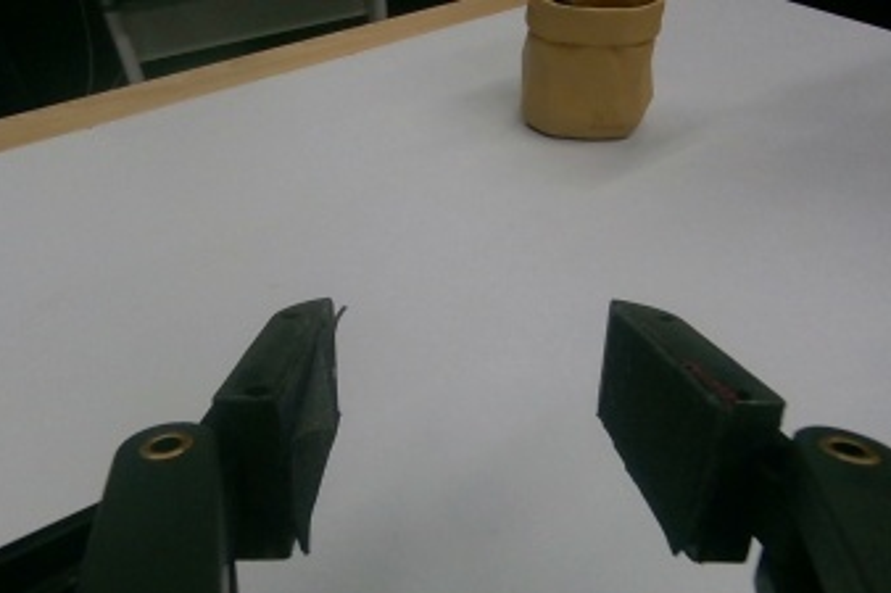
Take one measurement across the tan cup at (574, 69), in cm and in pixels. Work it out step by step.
Physical size ~ 7.3 cm
Edge pixels: (523, 69), (649, 69)
Size in pixels = 649 - 523 = 126 px
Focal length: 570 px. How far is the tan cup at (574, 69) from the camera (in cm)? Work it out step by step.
Depth = focal length * physical size / size in pixels = 570 * 7.3 / 126 = 33.0 cm
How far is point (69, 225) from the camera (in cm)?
30.3
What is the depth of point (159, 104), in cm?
43.8
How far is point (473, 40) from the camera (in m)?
0.472
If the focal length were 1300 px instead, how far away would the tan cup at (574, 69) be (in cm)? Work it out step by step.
Depth = focal length * physical size / size in pixels = 1300 * 7.3 / 126 = 75.3 cm
